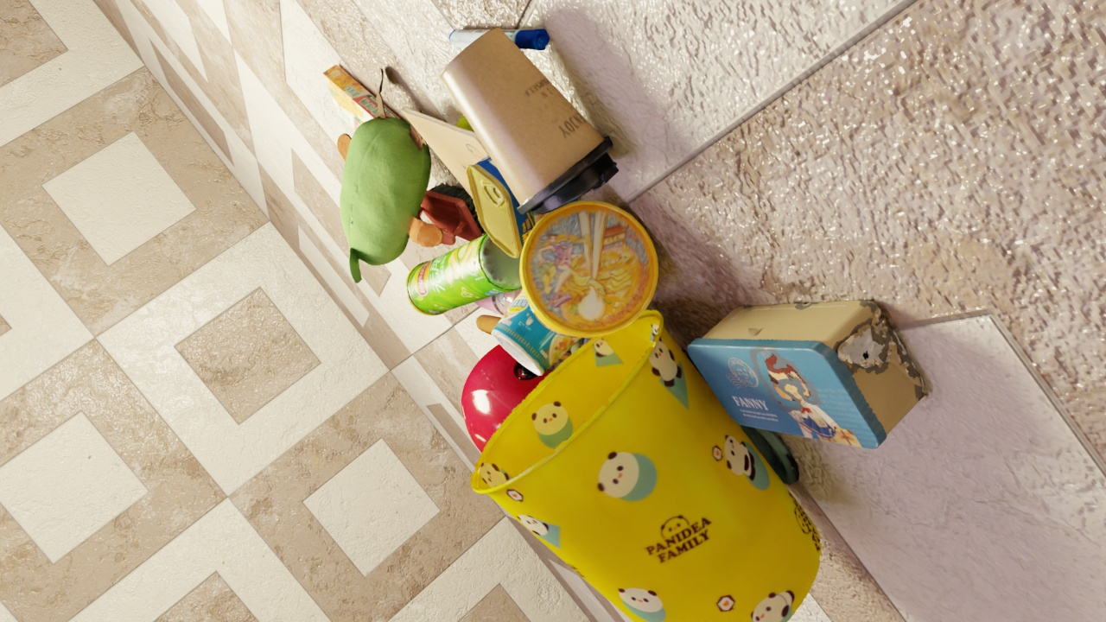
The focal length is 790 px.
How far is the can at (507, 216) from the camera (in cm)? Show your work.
Edge pixels: (466, 168), (529, 232)
Physical size parallel to the image plane ≈ 8.2 cm
Size in the image = √((529 − 466)² + (232 − 168)²) = 90 px
Distance from the camera = focal length × physical size ÷ size in the image = 790 × 8.2 ÷ 90 = 72.0 cm
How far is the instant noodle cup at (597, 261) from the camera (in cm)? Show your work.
Edge pixels: (519, 269), (659, 268)
Physical size parallel to the image plane ≈ 12.8 cm
Size in the image = √((659 − 519)² + (269 − 268)²) = 140 px
Distance from the camera = focal length × physical size ÷ size in the image = 790 × 12.8 ÷ 140 = 72.2 cm
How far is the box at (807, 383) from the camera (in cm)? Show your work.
Edge pixels: (701, 374), (923, 374)
Physical size parallel to the image plane ≈ 16.3 cm
Size in the image = 923 − 701 = 222 px
Distance from the camera = focal length × physical size ÷ size in the image = 790 × 16.3 ÷ 222 = 58.0 cm
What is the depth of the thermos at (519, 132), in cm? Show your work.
Edge pixels: (481, 34), (579, 197)
Physical size parallel to the image plane ≈ 15.0 cm
Size in the image = √((579 − 481)² + (197 − 34)²) = 190 px
Distance from the camera = focal length × physical size ÷ size in the image = 790 × 15.0 ÷ 190 = 62.4 cm
